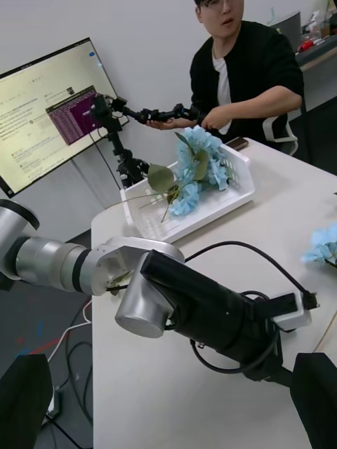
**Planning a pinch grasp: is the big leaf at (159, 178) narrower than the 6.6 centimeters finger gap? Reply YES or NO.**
NO

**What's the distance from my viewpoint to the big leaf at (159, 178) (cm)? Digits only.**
92.9

